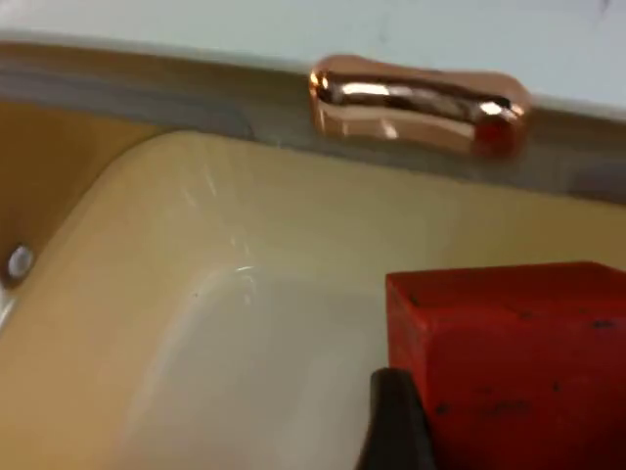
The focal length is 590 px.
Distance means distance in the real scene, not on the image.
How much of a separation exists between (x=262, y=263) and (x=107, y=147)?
120 millimetres

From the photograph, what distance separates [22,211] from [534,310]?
223 mm

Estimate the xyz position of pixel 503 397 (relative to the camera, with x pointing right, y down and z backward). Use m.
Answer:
(0.031, 0.024, -0.099)

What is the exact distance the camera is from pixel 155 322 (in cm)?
35.2

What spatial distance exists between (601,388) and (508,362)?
0.016 metres

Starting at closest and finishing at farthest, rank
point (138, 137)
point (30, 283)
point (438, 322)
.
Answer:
point (438, 322) → point (30, 283) → point (138, 137)

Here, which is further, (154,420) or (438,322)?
(154,420)

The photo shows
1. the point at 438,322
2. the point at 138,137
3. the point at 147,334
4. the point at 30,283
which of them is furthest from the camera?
the point at 147,334

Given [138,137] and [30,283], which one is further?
[138,137]

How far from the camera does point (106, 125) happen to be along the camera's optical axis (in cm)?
28.8

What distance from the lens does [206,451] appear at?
325mm

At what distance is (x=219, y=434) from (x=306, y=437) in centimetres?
4.8

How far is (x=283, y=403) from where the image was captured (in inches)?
13.31

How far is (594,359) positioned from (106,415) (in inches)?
11.16

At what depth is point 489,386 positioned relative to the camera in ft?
0.322

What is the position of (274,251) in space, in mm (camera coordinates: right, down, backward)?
(-23, 0, -368)

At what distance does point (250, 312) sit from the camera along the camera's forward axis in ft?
1.209

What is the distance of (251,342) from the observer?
36.0cm

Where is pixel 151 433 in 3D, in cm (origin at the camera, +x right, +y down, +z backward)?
(-8.9, 10.0, -33.1)

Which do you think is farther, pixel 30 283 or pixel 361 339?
pixel 361 339

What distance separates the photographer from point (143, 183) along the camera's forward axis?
321 millimetres

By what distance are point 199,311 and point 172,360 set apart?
0.111 ft

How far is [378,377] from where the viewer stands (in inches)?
4.41
